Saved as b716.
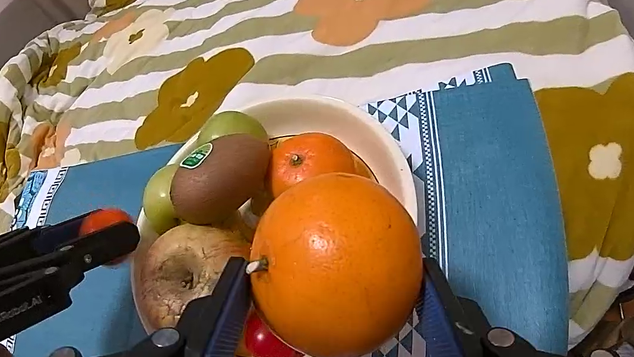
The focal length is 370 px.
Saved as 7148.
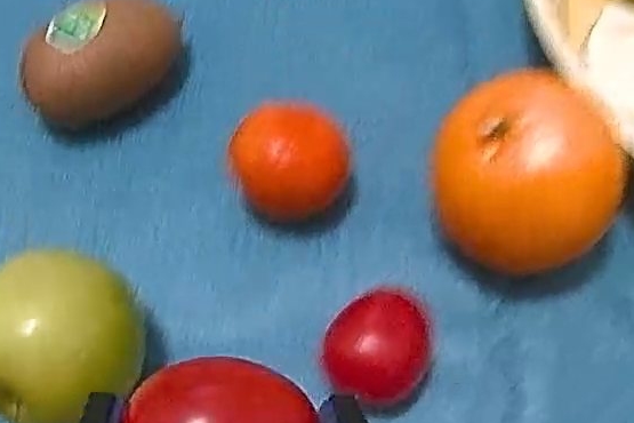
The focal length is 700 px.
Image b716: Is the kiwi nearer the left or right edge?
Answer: left
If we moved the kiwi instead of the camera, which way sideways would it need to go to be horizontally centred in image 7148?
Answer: right
